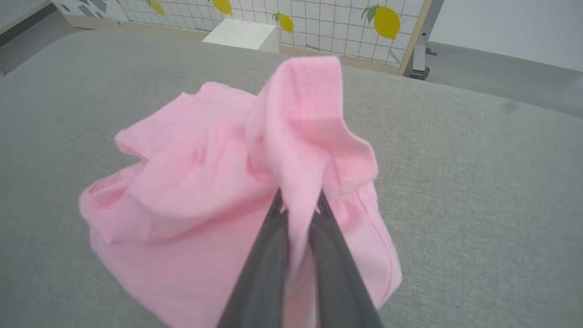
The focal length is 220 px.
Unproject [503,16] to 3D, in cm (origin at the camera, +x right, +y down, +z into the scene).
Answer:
(62.3, -43.5, 63.5)

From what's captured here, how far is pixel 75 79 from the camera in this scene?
32.9 cm

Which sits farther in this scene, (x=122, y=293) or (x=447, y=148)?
(x=447, y=148)

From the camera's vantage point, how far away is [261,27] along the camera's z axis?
78.8cm

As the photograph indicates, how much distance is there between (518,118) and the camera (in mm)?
252

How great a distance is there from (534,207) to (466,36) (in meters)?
0.784

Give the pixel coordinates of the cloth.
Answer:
(291, 151)

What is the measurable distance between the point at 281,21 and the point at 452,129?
0.719 m

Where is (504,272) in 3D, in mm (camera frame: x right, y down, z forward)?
(160, 83, 164)

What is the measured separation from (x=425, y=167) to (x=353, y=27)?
643 millimetres

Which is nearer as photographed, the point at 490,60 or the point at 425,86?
the point at 425,86

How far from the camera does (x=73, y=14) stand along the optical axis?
3.666 ft

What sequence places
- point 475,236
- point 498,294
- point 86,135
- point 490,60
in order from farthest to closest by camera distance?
point 490,60
point 86,135
point 475,236
point 498,294

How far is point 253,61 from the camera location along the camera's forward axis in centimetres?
33.1

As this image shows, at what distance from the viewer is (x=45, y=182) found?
232mm

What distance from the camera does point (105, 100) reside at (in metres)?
0.293

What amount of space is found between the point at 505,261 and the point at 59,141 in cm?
46.6

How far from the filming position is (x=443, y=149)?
0.746ft
